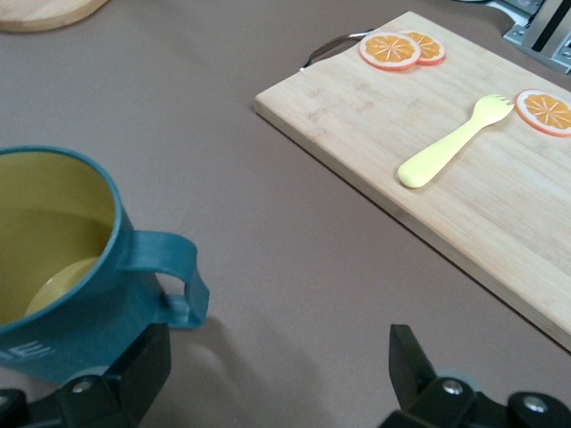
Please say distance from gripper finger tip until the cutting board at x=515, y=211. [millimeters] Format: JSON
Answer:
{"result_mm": 200}
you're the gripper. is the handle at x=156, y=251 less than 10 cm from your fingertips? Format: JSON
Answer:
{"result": true}
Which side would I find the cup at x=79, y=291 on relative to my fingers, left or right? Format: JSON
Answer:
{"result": "left"}
